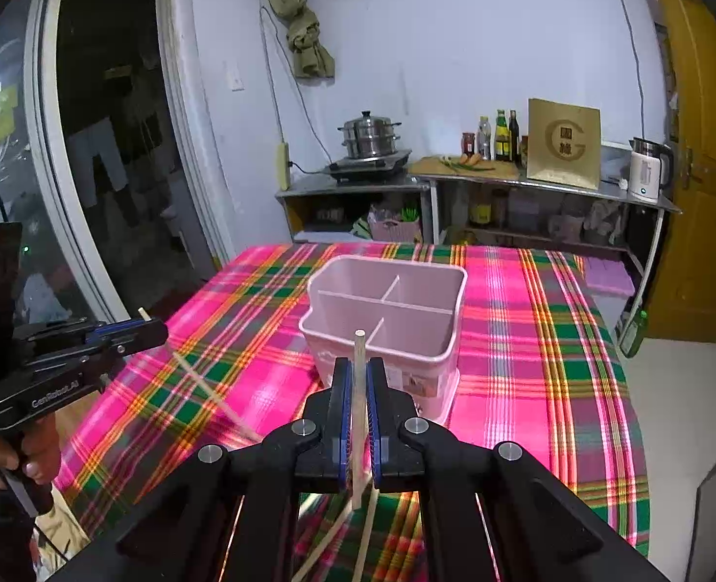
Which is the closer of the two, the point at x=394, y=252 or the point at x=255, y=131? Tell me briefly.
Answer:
Closer: the point at x=394, y=252
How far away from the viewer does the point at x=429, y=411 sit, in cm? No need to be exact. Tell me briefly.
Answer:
The point at x=429, y=411 sits about 27 cm away.
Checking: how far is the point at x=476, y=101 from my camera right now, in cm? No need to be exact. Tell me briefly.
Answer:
Maybe 118 cm.
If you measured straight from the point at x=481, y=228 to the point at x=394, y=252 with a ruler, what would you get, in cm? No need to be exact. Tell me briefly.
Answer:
Around 97 cm.
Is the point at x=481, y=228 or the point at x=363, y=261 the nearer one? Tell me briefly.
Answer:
It's the point at x=363, y=261.
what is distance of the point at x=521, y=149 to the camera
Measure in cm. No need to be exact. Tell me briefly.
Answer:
Estimated at 117 cm.
